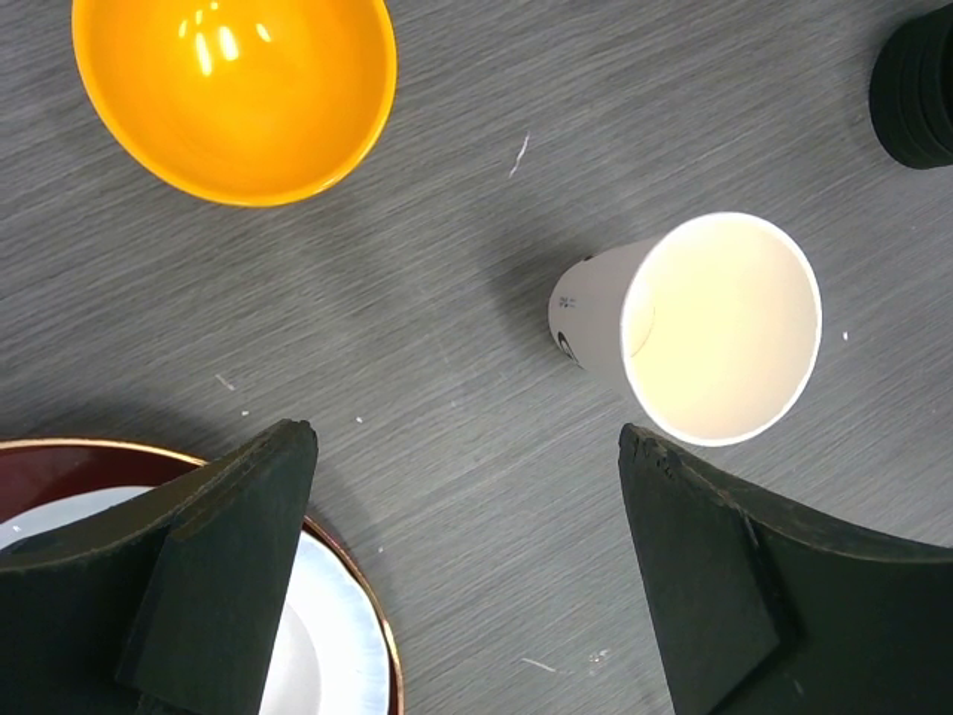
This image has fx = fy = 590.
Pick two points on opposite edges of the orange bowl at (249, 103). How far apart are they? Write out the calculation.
Physical span ≈ 10.5 cm
Edges: (93, 102), (392, 102)
Span in pixels = 392 - 93 = 299 px
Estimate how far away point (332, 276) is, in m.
0.288
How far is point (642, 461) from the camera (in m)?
0.128
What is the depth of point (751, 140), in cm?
33.3
